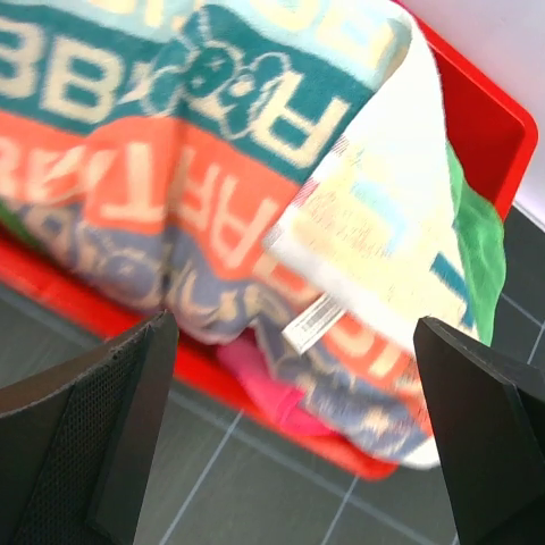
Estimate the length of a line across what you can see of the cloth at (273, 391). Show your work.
Real size ≈ 7.0 cm
Endpoints: (231, 342), (311, 435)
Size in the image = sqrt((311 - 231)^2 + (435 - 342)^2) = 123 px
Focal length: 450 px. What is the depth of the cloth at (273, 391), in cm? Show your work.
Depth = focal length * real size / size in the image = 450 * 7.0 / 123 = 25.6 cm
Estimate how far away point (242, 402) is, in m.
0.238
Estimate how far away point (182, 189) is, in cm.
25.3
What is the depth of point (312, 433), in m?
0.247
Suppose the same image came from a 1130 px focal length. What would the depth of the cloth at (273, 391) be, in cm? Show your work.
Depth = focal length * real size / size in the image = 1130 * 7.0 / 123 = 64.3 cm
